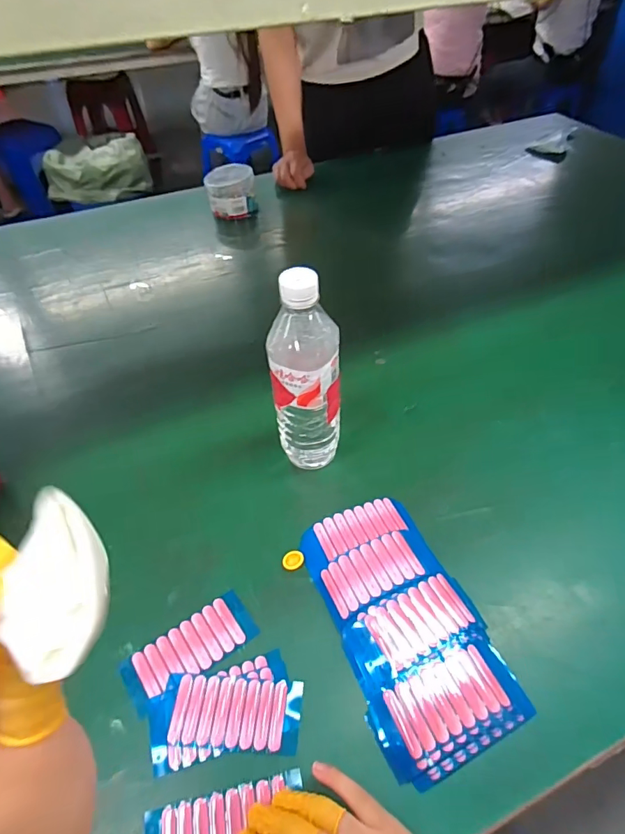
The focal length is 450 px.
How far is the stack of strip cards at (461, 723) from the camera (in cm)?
36.4
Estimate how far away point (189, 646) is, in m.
0.411
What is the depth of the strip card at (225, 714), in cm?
37.8
